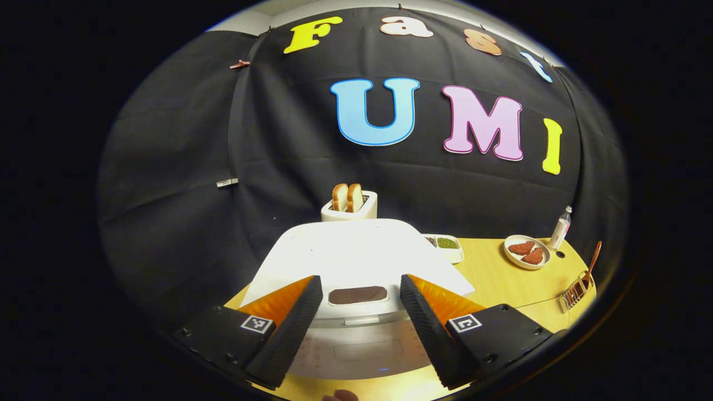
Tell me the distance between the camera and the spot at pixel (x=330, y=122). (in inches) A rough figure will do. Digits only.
24
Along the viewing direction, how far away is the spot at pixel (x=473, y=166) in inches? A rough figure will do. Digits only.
21
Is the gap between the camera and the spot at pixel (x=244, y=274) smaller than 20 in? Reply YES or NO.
NO.
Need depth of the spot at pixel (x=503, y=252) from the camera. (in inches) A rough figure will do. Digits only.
18
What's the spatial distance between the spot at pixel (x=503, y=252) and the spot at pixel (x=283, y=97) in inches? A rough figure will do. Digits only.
44
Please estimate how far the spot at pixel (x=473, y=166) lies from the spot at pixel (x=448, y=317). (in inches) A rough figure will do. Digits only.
26
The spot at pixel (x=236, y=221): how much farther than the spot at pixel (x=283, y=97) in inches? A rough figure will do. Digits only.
5
